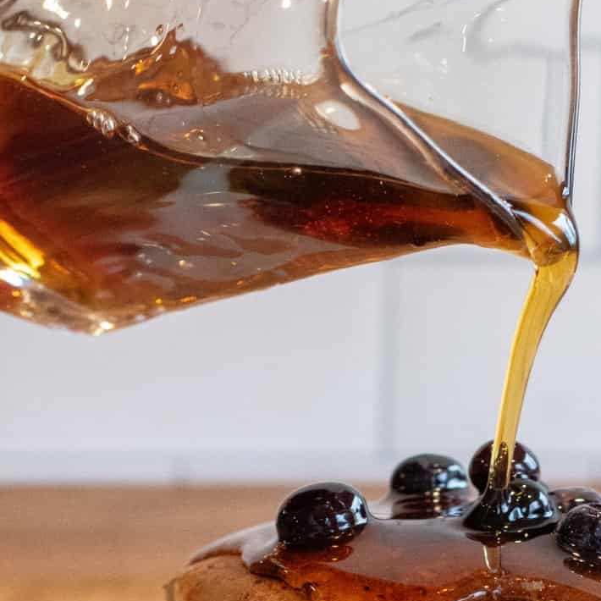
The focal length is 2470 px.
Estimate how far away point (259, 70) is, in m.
0.337
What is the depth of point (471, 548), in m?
0.376
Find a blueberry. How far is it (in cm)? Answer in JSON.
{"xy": [514, 511], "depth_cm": 38.4}
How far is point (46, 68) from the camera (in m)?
0.348
